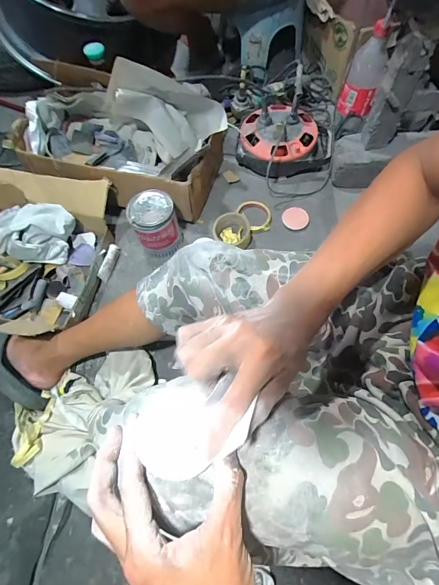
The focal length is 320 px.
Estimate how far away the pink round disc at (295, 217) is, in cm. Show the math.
Endpoints: (281, 219), (309, 219)
True size ≈ 7.2 cm
Apparent size = 309 − 281 = 28 px
Distance from the camera = focal length × true size / apparent size = 320 × 7.2 / 28 = 82.3 cm
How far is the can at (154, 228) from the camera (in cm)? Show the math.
Endpoints: (144, 191), (166, 257)
True size ≈ 16.7 cm
Apparent size = √((166 − 144)² + (257 − 191)²) = 70 px
Distance from the camera = focal length × true size / apparent size = 320 × 16.7 / 70 = 76.3 cm
